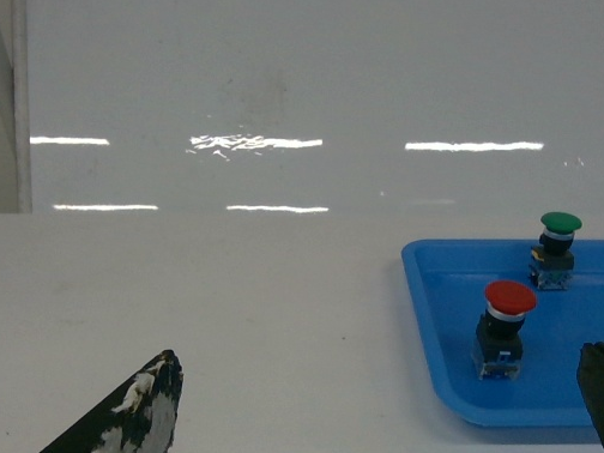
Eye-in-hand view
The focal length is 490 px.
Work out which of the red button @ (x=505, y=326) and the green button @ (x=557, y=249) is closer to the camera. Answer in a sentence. Between the red button @ (x=505, y=326) and the green button @ (x=557, y=249), the one more in the foreground is the red button.
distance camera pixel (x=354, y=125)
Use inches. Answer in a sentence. Along the camera's viewing axis, pixel (x=354, y=125) is 27.0 in out.
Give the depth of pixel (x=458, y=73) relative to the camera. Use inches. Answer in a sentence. Looking through the camera, pixel (x=458, y=73) is about 26.2 in away.
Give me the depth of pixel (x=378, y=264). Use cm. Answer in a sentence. Pixel (x=378, y=264) sits 54.9 cm from the camera.
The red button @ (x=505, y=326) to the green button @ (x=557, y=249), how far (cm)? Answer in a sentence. Measured in 3D, the distance from the red button @ (x=505, y=326) to the green button @ (x=557, y=249) is 16.6 cm.
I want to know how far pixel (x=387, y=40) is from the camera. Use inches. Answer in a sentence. From where the picture was taken, pixel (x=387, y=40) is about 26.3 in away.
